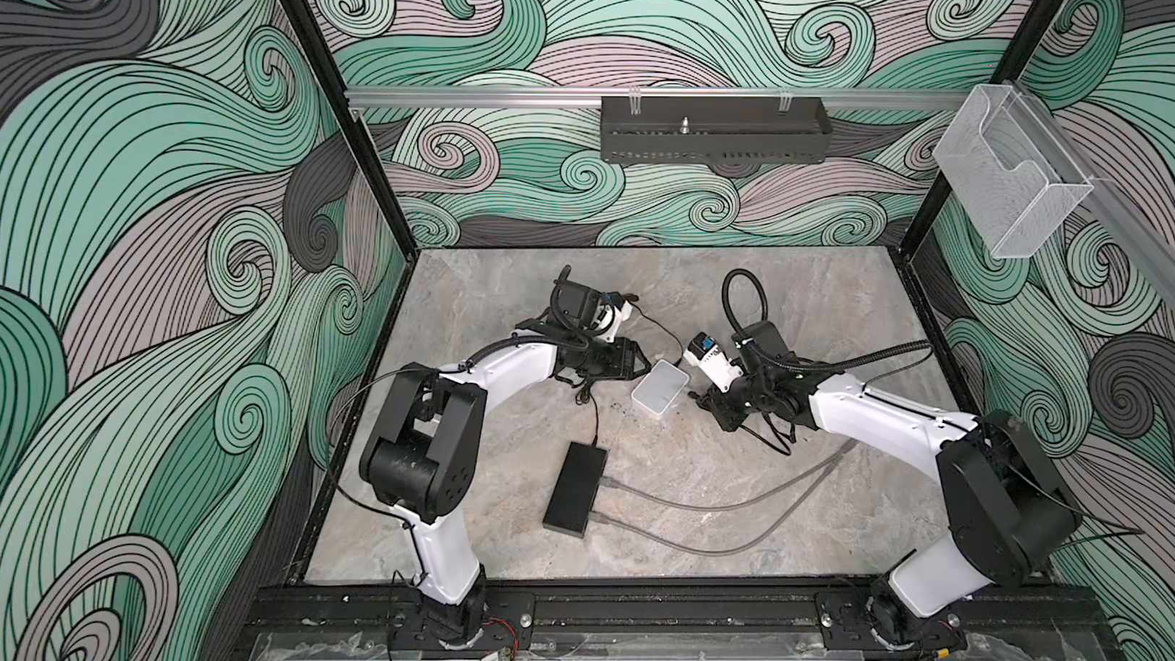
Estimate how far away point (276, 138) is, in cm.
83.5
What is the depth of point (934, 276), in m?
1.20
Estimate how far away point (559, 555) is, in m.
0.81
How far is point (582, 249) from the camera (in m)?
1.27
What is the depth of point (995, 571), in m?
0.46
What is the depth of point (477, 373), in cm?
55.2
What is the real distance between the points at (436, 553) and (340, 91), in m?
0.83
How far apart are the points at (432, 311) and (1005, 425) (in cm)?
101.6
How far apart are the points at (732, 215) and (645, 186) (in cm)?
22.4
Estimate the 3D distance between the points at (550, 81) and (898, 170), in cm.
76.0
